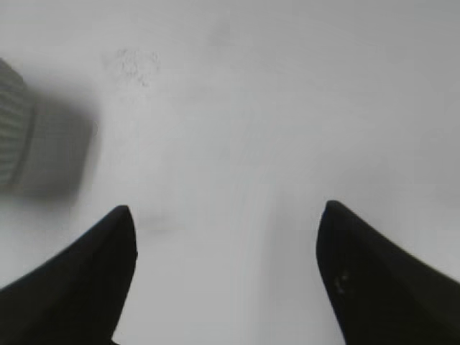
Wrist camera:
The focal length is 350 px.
left or right of the jaws: the basket at 14,129
Use a full sentence.
=> In the photo, the basket at 14,129 is found to the left of the gripper.
What is the projected distance from the fingertips to the basket at 14,129 along the approach direction? Use a full sentence.
=> Projected onto the approach axis, the distance from the fingertips to the basket at 14,129 comes to 8.7 inches.
